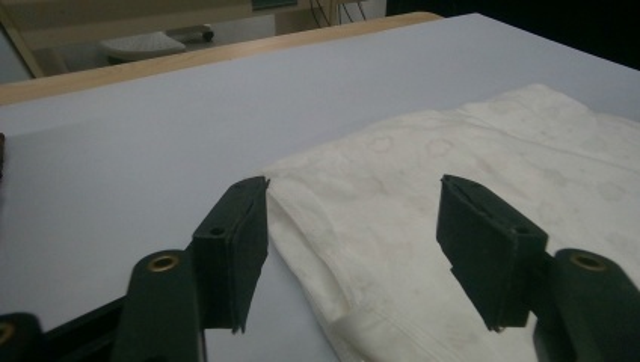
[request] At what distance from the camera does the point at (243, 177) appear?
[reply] Depth: 0.217 m.
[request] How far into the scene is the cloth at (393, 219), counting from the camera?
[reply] About 0.182 m from the camera.
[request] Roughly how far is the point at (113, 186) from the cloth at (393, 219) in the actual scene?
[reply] It comes to 0.176 m.
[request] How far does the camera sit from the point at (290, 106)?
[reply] About 0.286 m from the camera.
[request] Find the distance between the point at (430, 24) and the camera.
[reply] Looks like 0.457 m.
